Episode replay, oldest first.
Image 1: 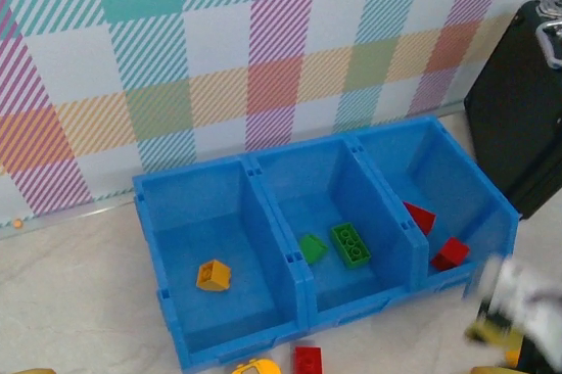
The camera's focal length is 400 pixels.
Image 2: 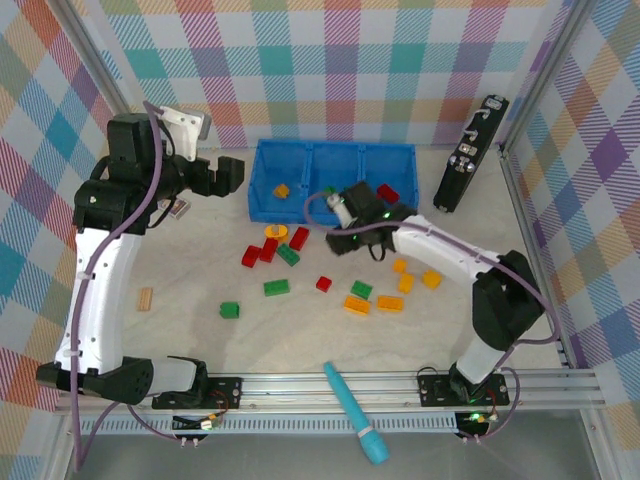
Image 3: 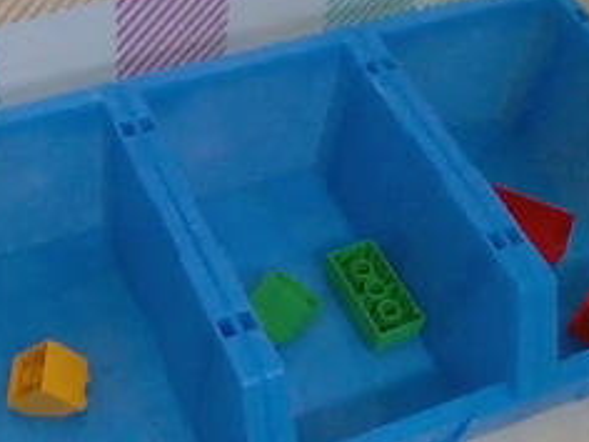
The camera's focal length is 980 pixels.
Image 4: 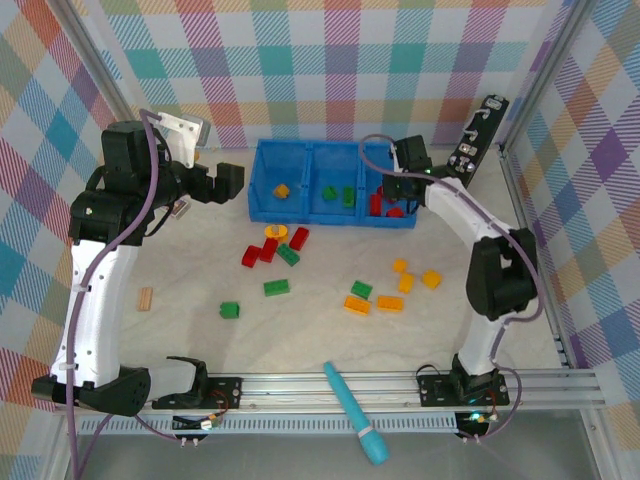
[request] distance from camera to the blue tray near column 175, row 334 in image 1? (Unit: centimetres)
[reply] 41.6 centimeters
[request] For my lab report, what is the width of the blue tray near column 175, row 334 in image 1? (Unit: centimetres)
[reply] 25.0 centimeters
